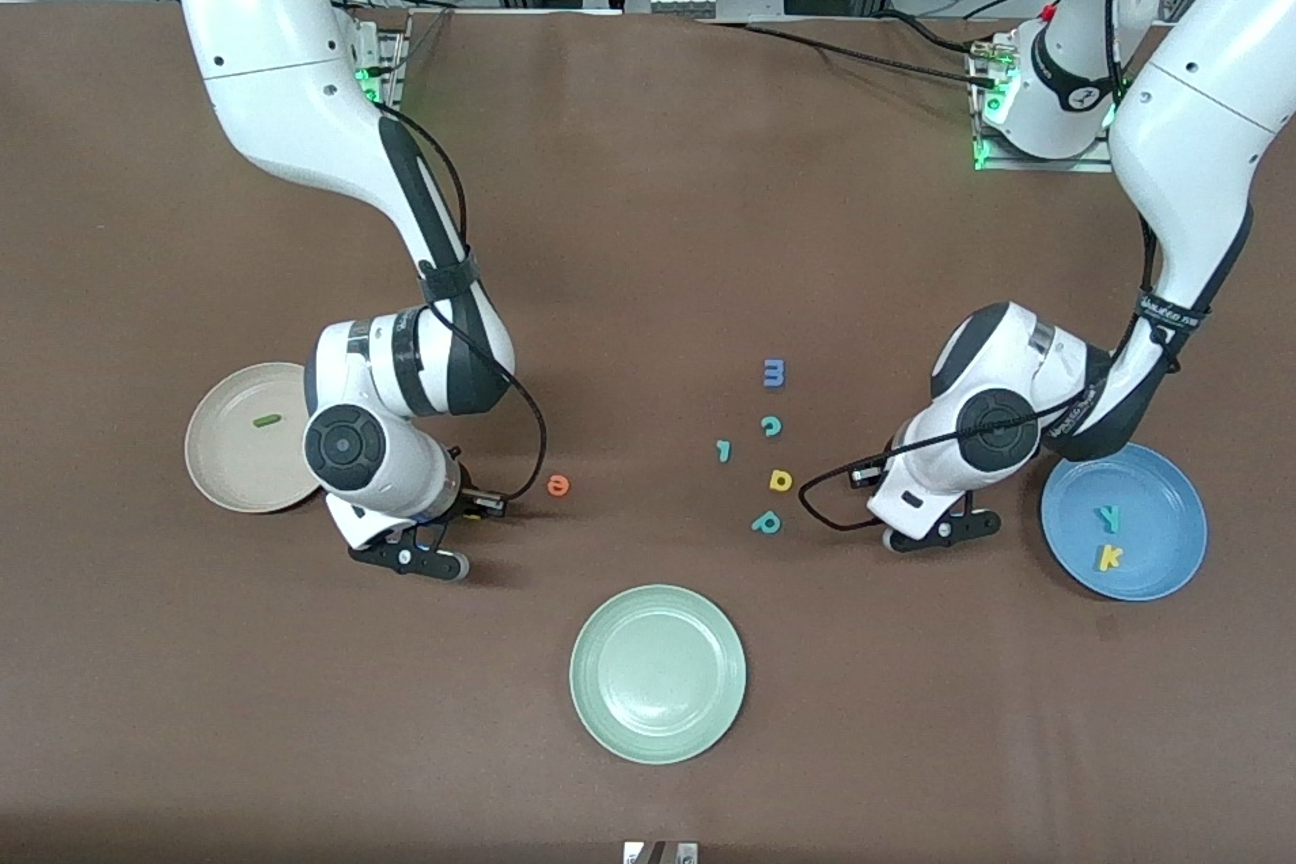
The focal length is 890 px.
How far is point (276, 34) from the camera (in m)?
0.646
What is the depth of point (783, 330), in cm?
117.5
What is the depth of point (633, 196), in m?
1.231
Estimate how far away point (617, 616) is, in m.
1.041
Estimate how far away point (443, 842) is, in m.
0.972
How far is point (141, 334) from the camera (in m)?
1.174
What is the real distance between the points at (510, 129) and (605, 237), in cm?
22.7
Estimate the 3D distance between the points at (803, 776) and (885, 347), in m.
0.548
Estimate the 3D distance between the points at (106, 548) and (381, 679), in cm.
38.5
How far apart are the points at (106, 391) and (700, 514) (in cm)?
78.3
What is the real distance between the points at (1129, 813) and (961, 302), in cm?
64.8
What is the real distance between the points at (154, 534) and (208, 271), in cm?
36.9
